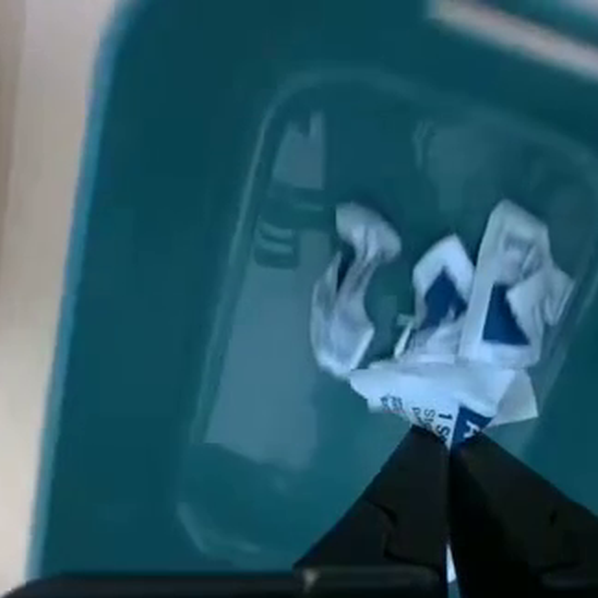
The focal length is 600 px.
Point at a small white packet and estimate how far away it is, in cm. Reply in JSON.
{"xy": [340, 325], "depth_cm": 18.7}
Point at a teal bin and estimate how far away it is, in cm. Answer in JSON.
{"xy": [288, 107], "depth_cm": 16.8}
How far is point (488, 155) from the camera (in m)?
0.174
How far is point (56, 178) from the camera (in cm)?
18.4
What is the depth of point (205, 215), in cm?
17.0
